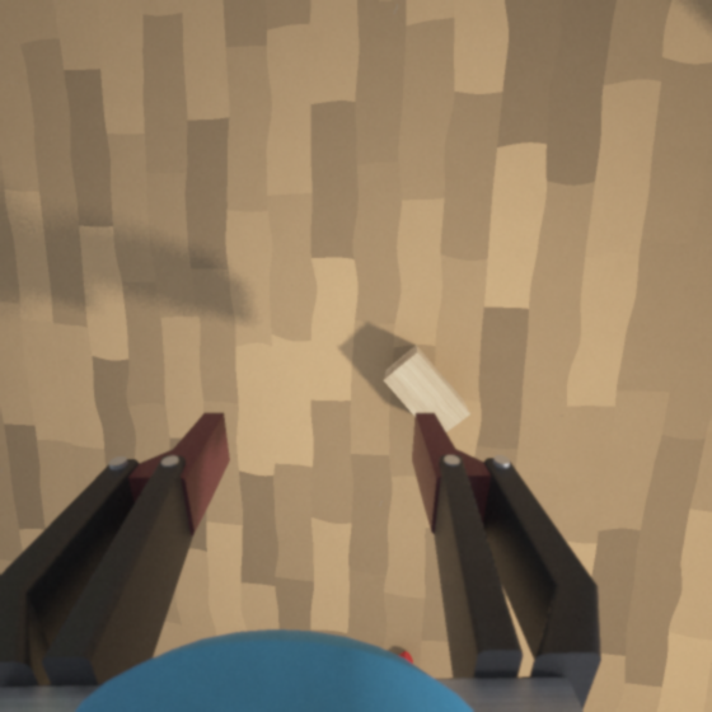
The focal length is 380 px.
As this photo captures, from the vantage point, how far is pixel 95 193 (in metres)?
0.256

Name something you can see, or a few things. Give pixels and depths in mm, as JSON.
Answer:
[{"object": "block", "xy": [425, 388], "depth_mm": 219}]

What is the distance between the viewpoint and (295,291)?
250 mm

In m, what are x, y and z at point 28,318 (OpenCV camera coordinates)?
(-0.239, -0.027, 0.279)

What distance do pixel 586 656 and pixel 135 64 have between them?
1.117 feet

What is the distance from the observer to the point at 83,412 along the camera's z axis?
0.287m

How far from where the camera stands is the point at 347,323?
0.249 meters

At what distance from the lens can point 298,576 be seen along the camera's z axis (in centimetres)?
28.7

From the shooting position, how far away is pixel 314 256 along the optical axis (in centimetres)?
24.4

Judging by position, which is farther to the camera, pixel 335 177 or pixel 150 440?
pixel 150 440

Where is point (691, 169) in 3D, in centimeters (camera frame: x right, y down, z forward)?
(18.3, -10.2, 21.0)

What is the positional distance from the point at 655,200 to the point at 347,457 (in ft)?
0.785

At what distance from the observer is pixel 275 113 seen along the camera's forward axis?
0.233 meters

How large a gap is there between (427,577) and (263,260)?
0.248 metres

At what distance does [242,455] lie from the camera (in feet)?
0.904

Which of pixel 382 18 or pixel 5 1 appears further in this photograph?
pixel 5 1

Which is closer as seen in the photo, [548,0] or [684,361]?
[548,0]

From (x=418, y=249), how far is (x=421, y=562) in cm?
21.5
